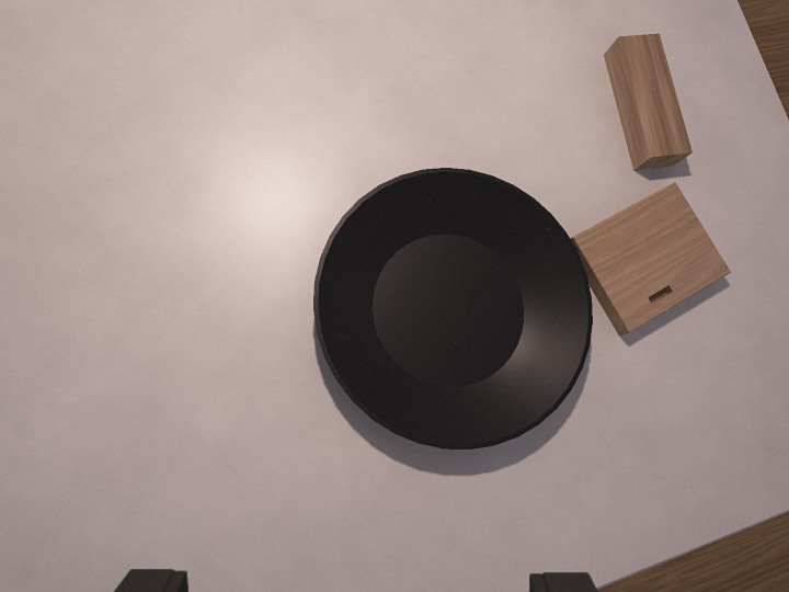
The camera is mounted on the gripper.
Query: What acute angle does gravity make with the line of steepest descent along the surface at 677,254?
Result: approximately 90°
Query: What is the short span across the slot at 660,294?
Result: approximately 0.005 m
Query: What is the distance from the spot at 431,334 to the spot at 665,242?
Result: approximately 0.179 m
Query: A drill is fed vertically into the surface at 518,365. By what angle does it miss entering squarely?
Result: approximately 24°
